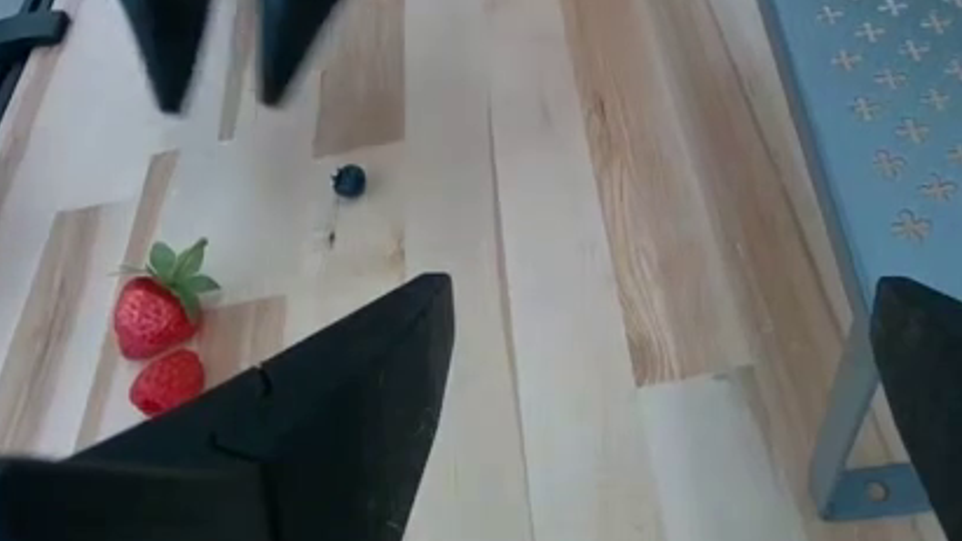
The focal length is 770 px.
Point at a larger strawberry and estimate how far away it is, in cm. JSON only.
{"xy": [157, 310], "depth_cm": 30.3}
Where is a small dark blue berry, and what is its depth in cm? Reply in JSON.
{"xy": [349, 181], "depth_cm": 35.6}
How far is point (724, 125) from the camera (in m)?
0.35
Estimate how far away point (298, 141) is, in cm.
38.1
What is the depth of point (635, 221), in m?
0.33
